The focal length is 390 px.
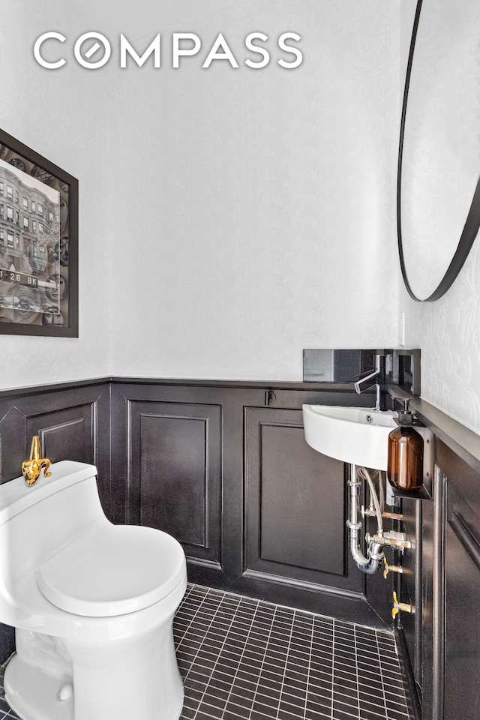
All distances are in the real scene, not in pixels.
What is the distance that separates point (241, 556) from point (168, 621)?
25.9 inches

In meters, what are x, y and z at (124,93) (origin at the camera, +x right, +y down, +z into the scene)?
(-0.58, -1.33, 1.94)

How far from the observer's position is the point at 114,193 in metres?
1.95

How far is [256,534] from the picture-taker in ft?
5.58

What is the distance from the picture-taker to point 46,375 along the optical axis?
61.8 inches

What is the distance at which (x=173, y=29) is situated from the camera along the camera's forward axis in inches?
72.5

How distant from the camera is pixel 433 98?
83 cm

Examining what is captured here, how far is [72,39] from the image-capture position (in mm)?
1709

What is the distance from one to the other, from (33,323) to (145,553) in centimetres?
93

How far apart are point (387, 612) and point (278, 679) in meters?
0.50

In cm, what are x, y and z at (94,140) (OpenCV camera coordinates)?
(-69, -105, 185)

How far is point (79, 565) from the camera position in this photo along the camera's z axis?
119 cm

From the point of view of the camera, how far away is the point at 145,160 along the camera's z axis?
1.90 m

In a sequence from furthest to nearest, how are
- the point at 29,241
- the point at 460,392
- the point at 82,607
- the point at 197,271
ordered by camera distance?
the point at 197,271, the point at 29,241, the point at 82,607, the point at 460,392

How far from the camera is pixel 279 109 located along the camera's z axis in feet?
5.49

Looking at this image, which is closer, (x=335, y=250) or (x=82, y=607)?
(x=82, y=607)

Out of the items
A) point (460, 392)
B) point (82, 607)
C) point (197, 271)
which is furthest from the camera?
point (197, 271)

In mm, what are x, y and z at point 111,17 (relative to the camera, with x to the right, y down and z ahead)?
(-590, -1571, 1776)

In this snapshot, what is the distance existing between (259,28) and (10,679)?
268 cm

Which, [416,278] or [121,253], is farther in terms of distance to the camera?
[121,253]

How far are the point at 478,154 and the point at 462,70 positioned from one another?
21 centimetres

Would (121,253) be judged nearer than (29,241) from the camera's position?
No

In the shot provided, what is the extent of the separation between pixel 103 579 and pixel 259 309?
1.15 m
